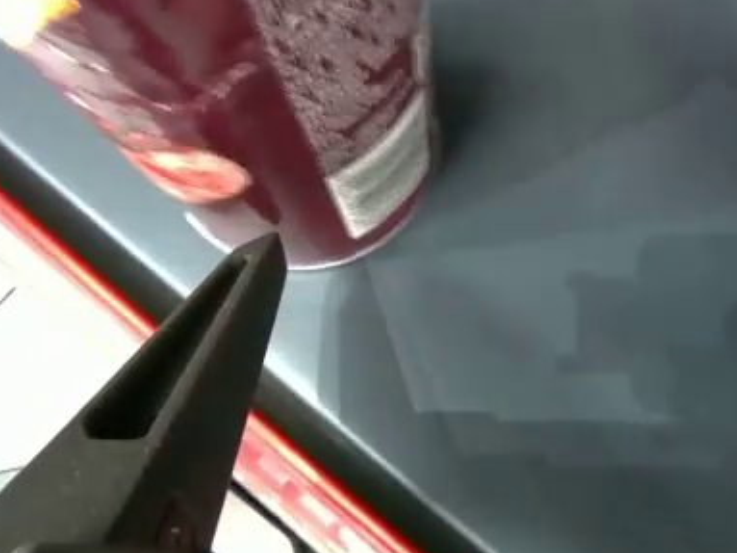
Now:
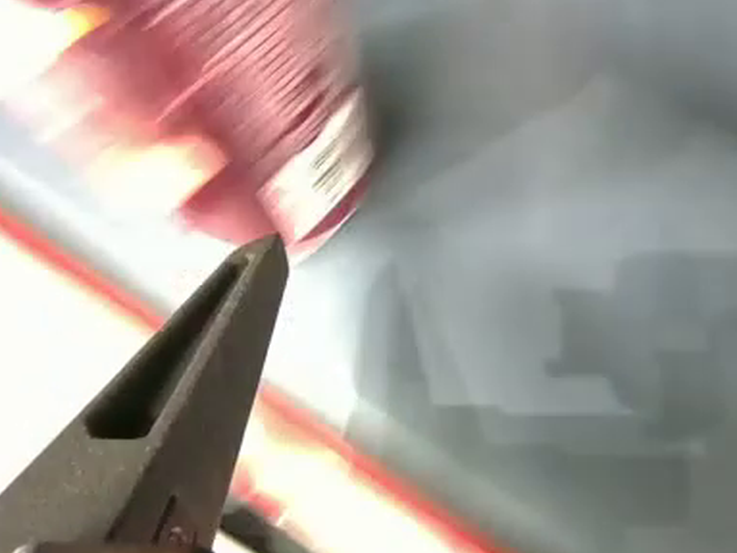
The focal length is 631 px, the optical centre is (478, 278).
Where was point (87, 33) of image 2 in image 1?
moved
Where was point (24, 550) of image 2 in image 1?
on the gripper
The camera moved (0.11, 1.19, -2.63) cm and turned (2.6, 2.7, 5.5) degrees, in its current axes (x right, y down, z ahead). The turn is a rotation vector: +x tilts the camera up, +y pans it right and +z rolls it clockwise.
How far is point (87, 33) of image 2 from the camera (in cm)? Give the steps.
Same point in image 1: it moved, so can't triangulate
Depth ≈ 8.3 cm
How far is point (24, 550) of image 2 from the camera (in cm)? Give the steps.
Same point in image 1: it moves with the camera, so can't triangulate
Depth ≈ 5.9 cm
